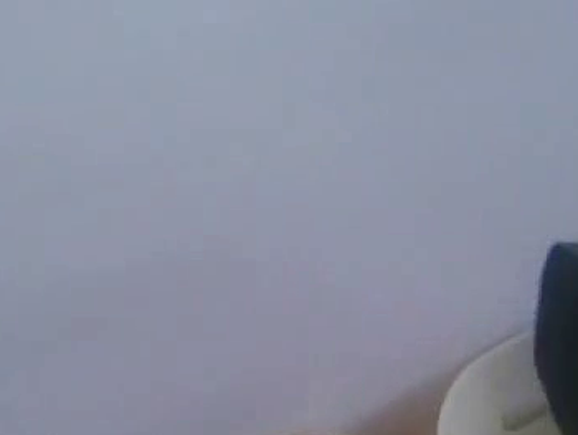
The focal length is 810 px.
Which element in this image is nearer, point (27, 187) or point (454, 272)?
point (27, 187)

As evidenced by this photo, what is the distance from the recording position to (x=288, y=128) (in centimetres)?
27.3

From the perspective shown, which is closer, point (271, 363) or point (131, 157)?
point (131, 157)

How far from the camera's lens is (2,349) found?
274 mm

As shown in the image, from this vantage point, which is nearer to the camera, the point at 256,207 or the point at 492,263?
the point at 256,207

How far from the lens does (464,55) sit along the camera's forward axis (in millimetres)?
297

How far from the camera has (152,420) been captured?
0.319 m

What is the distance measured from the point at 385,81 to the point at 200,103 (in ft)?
0.232

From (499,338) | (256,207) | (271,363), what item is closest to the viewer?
(256,207)

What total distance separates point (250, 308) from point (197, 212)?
5.2 cm

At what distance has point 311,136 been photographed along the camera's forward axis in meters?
0.279

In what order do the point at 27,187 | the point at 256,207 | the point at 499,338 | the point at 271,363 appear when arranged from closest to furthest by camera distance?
the point at 27,187 → the point at 256,207 → the point at 271,363 → the point at 499,338

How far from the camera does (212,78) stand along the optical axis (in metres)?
0.253

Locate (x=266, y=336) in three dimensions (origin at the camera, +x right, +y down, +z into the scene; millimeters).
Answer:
(-9, 45, 319)

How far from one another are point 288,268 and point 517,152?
104 mm

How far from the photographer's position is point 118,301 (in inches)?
11.09

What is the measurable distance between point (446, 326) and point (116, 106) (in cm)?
18.5

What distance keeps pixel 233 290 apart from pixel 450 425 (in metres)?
0.110

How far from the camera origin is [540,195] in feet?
1.131

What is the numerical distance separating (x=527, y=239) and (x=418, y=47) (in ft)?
0.365

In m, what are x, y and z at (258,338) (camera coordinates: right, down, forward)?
(-0.012, 0.045, 0.318)

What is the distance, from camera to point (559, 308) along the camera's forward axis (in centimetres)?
10.8

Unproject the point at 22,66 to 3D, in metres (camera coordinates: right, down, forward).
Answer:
(-0.077, -0.043, 0.227)
